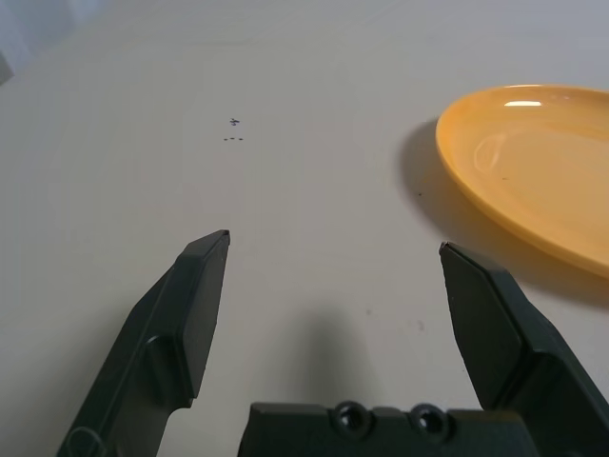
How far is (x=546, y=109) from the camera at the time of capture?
0.840 feet

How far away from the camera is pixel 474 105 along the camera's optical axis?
249 mm

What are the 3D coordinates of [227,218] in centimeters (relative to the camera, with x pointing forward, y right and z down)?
(20.0, -4.0, -0.7)

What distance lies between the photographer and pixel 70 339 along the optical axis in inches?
5.85

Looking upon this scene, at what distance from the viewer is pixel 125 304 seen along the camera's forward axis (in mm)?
163

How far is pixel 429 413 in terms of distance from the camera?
0.198 ft

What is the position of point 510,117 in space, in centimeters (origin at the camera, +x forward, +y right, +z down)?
(25.4, 14.0, -7.7)

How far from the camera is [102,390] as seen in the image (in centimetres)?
6.6

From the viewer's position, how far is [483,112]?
25.2 centimetres

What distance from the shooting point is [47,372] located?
139 mm

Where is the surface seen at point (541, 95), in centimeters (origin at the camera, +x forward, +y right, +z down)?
(25.6, 16.4, -9.3)

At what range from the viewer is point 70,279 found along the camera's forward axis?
0.171m
